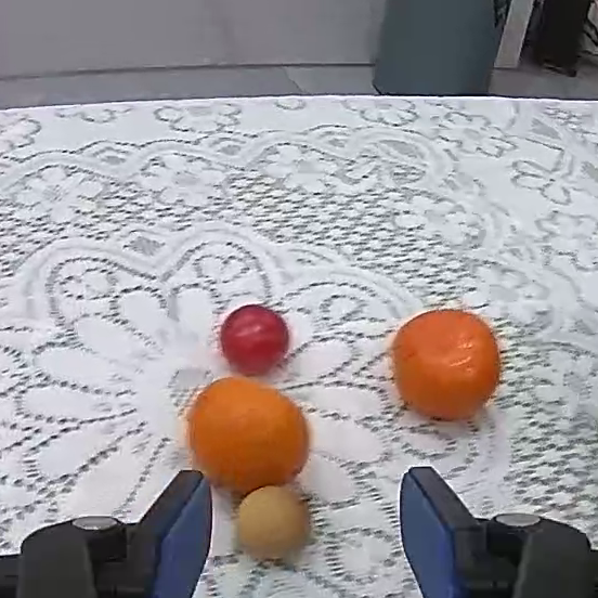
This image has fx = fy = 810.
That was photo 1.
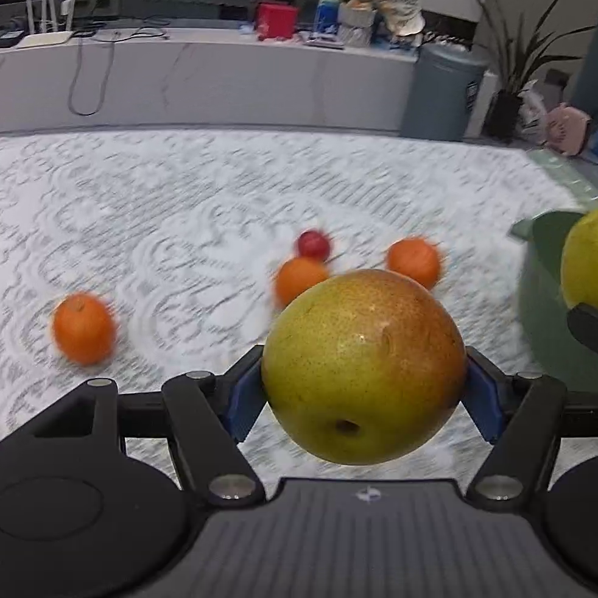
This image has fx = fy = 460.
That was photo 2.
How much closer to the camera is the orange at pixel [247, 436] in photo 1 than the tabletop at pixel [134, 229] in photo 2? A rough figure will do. 9 cm.
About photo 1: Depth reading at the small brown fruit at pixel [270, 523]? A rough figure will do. Roughly 27 cm.
